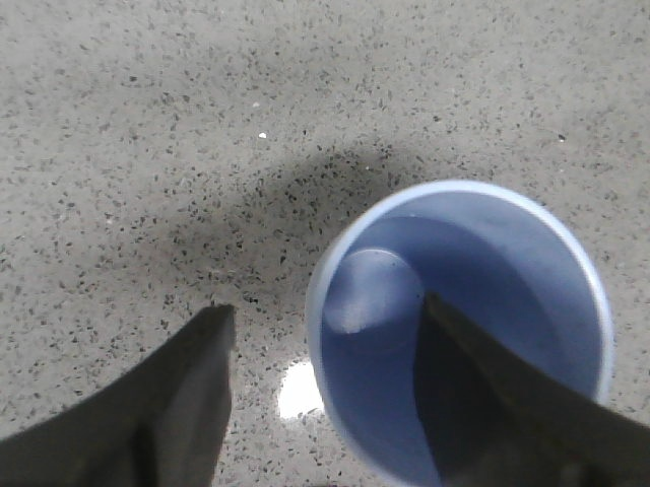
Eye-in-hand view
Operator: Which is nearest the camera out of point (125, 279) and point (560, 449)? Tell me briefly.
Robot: Point (560, 449) is nearer.
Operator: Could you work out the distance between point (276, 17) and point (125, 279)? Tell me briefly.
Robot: Approximately 13.7 centimeters.
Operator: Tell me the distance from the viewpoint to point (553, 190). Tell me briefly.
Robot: The camera is 24.3 centimeters from point (553, 190).
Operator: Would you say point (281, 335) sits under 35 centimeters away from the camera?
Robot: yes
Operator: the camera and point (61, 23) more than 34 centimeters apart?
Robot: no
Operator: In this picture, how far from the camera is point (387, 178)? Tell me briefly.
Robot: 23.4 centimeters or so.
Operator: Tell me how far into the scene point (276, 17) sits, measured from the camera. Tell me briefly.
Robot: Close to 23.4 centimeters.
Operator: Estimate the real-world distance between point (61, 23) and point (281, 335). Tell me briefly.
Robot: Around 16.8 centimeters, point to point.
